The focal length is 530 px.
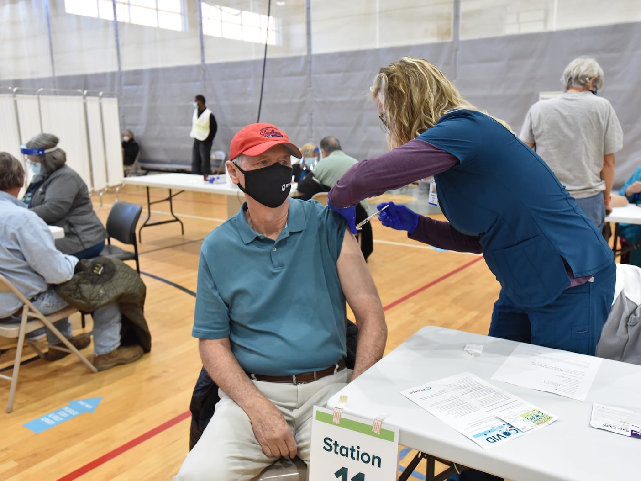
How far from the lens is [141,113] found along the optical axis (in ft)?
38.3

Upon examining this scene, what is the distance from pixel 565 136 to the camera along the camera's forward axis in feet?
9.03

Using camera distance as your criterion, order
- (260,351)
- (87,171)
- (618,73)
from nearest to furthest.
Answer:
1. (260,351)
2. (618,73)
3. (87,171)

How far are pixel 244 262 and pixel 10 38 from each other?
50.1 ft

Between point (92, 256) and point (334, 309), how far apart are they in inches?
103

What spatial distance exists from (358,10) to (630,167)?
472cm

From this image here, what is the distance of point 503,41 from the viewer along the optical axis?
726 centimetres

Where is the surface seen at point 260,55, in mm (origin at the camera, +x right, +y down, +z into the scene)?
(-1116, -3408, 9846)

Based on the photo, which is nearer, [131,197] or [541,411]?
[541,411]

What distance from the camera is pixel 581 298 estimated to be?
4.43ft

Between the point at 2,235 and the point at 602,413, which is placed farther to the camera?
the point at 2,235

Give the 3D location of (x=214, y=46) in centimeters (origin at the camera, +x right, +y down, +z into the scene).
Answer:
(-204, -372, 1025)

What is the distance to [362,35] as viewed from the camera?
337 inches

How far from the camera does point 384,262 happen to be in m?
5.28

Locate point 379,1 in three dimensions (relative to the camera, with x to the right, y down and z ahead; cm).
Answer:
(92, -375, 833)

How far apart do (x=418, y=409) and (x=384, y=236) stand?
5.49 m

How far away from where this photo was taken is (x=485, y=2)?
289 inches

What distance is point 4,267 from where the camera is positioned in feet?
8.62

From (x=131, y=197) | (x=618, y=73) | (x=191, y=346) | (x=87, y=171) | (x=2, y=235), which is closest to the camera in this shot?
(x=2, y=235)

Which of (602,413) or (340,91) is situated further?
(340,91)

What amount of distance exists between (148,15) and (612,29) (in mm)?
8761

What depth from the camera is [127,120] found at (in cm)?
1203

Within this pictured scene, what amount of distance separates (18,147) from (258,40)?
460 cm
